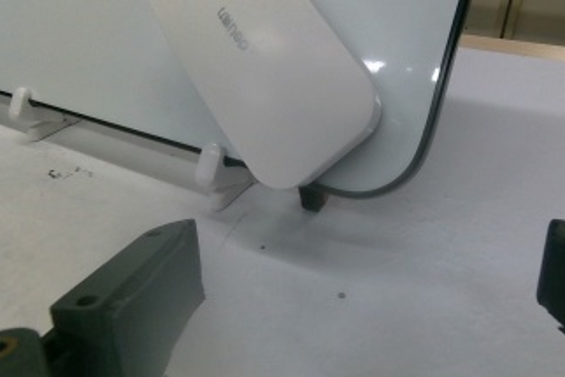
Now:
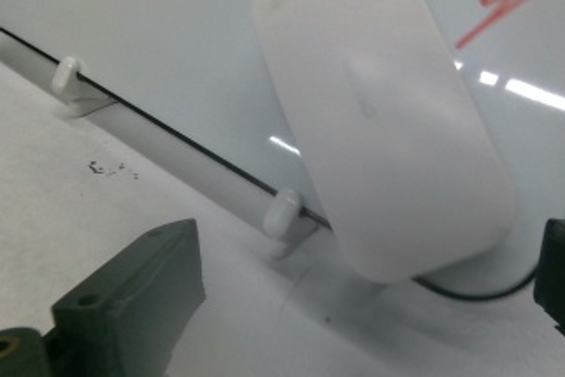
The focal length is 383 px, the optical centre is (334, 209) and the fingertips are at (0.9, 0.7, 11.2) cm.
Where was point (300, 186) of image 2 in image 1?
[219, 138]
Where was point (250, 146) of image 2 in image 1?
[176, 119]
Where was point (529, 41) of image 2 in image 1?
out of view
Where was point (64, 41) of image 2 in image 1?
[14, 77]
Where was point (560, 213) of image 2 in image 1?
[424, 94]
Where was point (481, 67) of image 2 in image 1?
out of view
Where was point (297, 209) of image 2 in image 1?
[220, 158]
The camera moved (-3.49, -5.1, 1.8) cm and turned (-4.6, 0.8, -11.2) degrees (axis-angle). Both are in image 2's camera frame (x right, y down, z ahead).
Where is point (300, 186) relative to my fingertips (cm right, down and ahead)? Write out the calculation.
Match in image 1: (219, 138)
Lens distortion: small
With the camera's turn undone = (219, 138) rotated by (4.6, -0.8, 11.2) degrees = (230, 83)
Disparity in y = 83 - 186 = -103 px
Pixels from centre = 83 - 209 = -126 px
Depth = (focal length * move down - pixels from centre * move ahead) / disparity = (383 * (-5.1) - (-126) * 1.8) / (-103) = (-1953.3 - (-226.8)) / (-103) = -1726.5 / (-103) = 16.8 cm
Right of the camera = (x - centre x) * depth / focal length = (300 - 334) * 16.8 / 383 = -1.5 cm
Down from the camera = (y - centre y) * depth / focal length = (186 - 209) * 16.8 / 383 = -1.0 cm
From the fingertips = (right, down, depth) - fingertips = (-1.5, -1.0, 16.8) - (0.9, 0.7, 11.2) = (-2.4, -1.7, 5.6) cm
Would closing now pinch that exact spot? no
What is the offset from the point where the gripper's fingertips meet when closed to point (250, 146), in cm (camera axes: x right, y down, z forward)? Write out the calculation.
Match in image 1: (176, 119)
Lens distortion: small
With the camera's turn undone = (176, 119) rotated by (4.6, -0.8, 11.2) degrees = (190, 55)
Disparity in y = 55 - 146 = -91 px
Pixels from centre = 55 - 209 = -154 px
Depth = (focal length * move down - pixels from centre * move ahead) / disparity = (383 * (-5.1) - (-154) * 1.8) / (-91) = (-1953.3 - (-277.2)) / (-91) = -1676.1 / (-91) = 18.4 cm
Right of the camera = (x - centre x) * depth / focal length = (250 - 334) * 18.4 / 383 = -4.0 cm
Down from the camera = (y - centre y) * depth / focal length = (146 - 209) * 18.4 / 383 = -3.0 cm
From the fingertips = (right, down, depth) - fingertips = (-4.0, -3.0, 18.4) - (0.9, 0.7, 11.2) = (-4.9, -3.7, 7.2) cm
Would closing now pinch that exact spot? no
